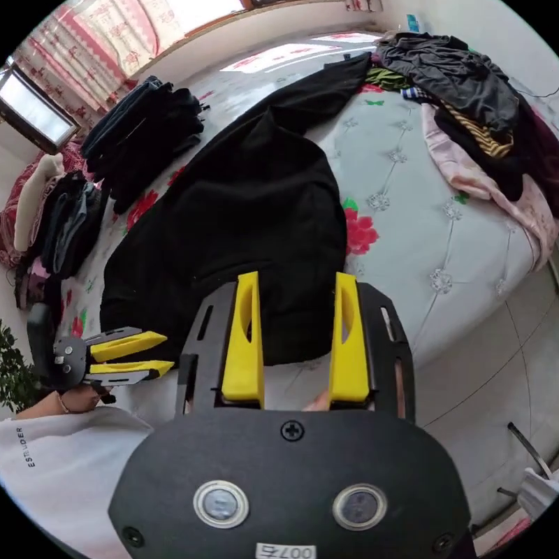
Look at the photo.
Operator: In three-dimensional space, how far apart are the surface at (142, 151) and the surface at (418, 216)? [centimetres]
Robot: ~68.7 cm
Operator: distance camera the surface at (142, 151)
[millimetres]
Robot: ~420 mm
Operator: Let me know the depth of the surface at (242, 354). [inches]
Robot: ~2.9 in
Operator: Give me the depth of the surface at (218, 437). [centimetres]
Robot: ~4.3 cm
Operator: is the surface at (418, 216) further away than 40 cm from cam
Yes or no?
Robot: No
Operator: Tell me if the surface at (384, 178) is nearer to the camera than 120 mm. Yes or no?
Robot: No
